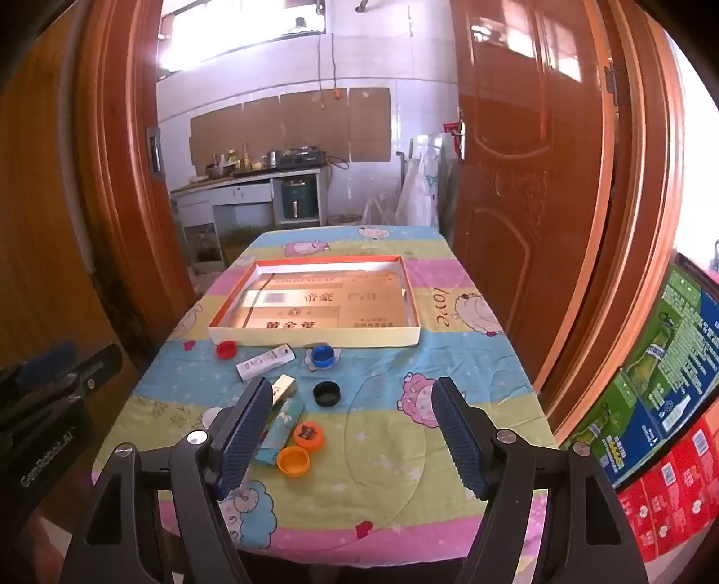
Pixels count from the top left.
the surface at (313,216) camera distance (centimeters):
190
which nearer the surface at (322,170) vs the surface at (203,394):
surface at (203,394)
straight-line distance the surface at (313,216) to the surface at (203,394) (centimeters):
178
line length the surface at (322,170) to the surface at (547,329) (centimeters):
164
far object the surface at (340,83) vs the surface at (547,329):
surface at (340,83)
depth reading for the surface at (298,124) (centimeters):
187
3D distance between the surface at (298,124) and the surface at (361,409) (centimeters):
230
the surface at (361,409) distance to camera (centimeters):
28
